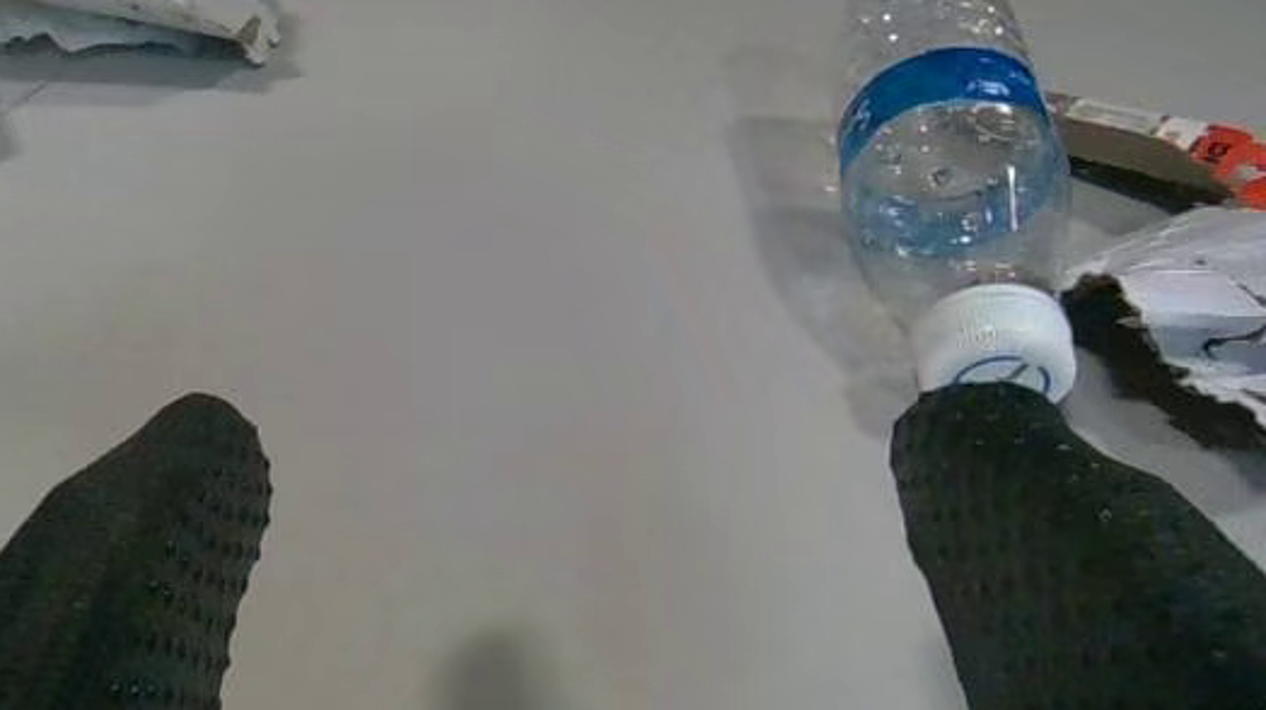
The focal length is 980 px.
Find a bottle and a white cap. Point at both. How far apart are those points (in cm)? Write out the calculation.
Bottle: at (953, 155), depth: about 22.5 cm
White cap: at (994, 332), depth: about 19.1 cm
Gap across the image: about 4.2 cm
Depth gap = 22.5 - 19.1 = 3.4 cm
Distance = sqrt(gap across the image^2 + depth gap^2) = sqrt(4.2^2 + 3.4^2) = 5.4 cm
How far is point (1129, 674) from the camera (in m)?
0.06
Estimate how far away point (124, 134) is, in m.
0.28
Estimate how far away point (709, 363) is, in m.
0.22
